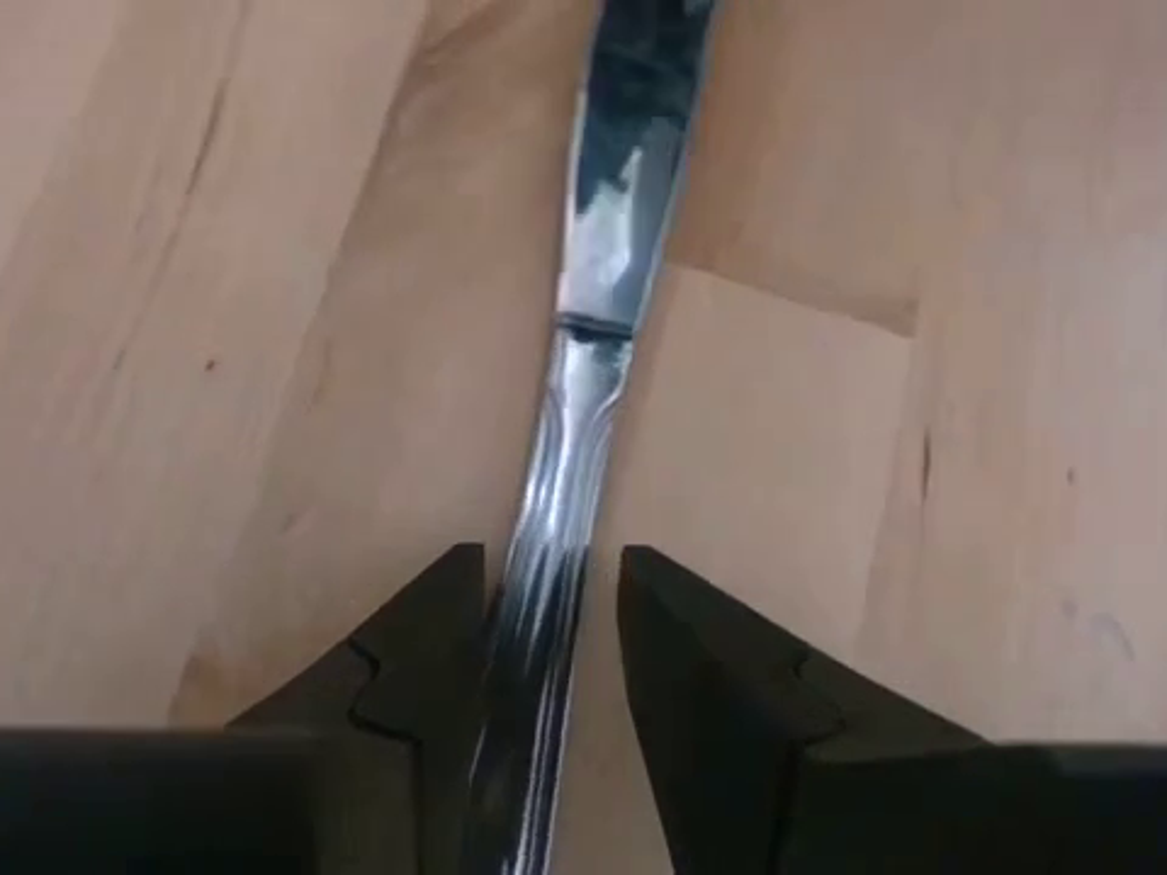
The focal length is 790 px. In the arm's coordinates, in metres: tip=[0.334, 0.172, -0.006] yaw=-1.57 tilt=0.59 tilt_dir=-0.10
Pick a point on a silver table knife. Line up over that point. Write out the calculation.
Silver table knife: pixel (570, 392)
Where the gripper would land: (563, 577)
Gap right in the image ≈ 0.002 m
Gap up in the image ≈ 0.027 m
Image right, in the arm's axes = (cos(yaw), sin(yaw)) = (cos(-1.57), sin(-1.57)) = (0.001, -1.000)
Image up, in the arm's axes = (-sin(yaw), cos(yaw)) = (1.000, 0.001)
Move = gap right × image right + gap up × image up = 0.002 × (0.001, -1.000) + 0.027 × (1.000, 0.001) = (0.027, -0.002) m
Goal = tip + move = (0.334, 0.172) + (0.027, -0.002) = (0.361, 0.170) m
Length of the move = √(0.027² + (-0.002)²) = 0.027 m
Lined up to begin with (within 0.02 m)? 0.027 ≥ 0.02, so no
